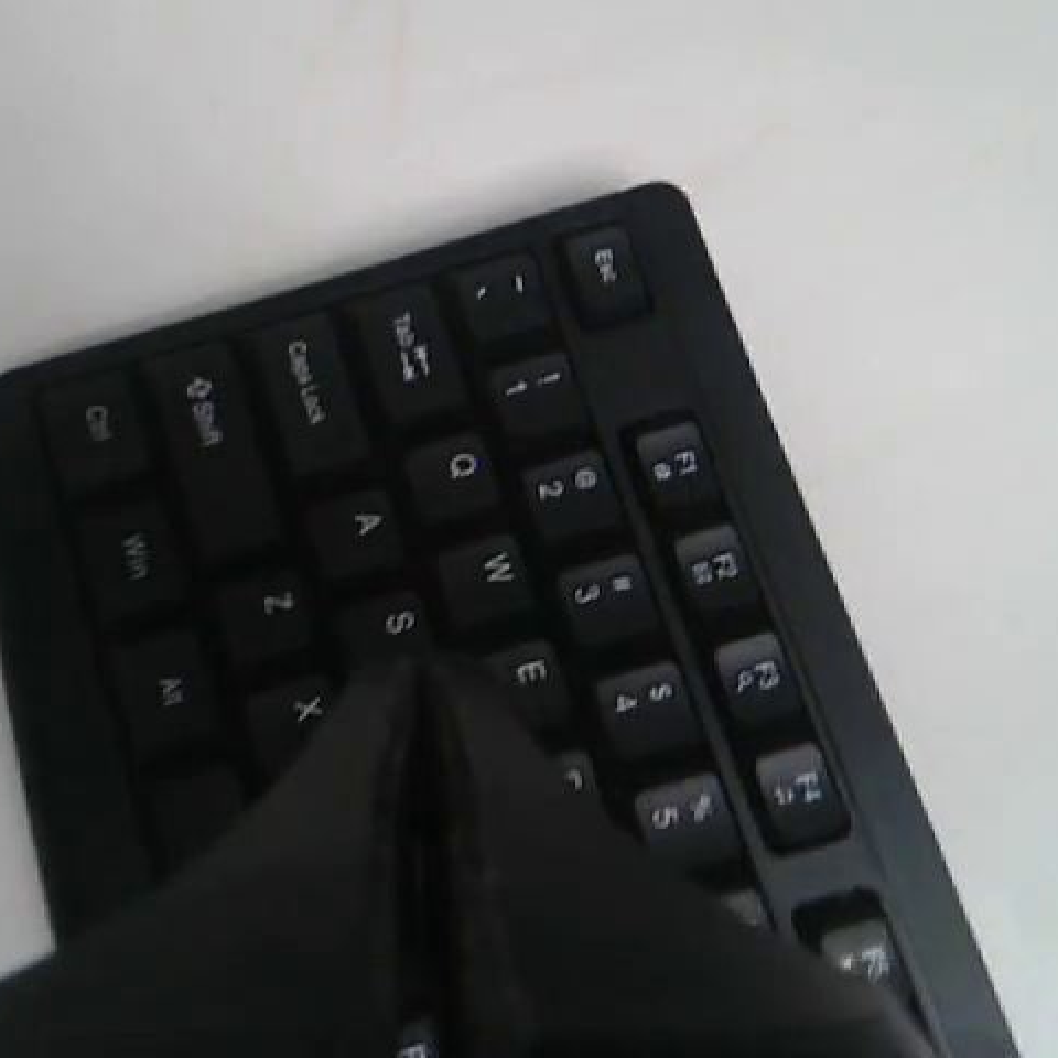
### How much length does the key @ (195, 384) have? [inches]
Around 1.5 in

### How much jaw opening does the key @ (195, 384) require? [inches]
Around 0.6 in

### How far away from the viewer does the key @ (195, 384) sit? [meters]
Around 0.193 m

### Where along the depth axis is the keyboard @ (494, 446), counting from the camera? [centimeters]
Around 18.9 cm

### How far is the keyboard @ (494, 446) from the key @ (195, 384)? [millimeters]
Around 54 mm

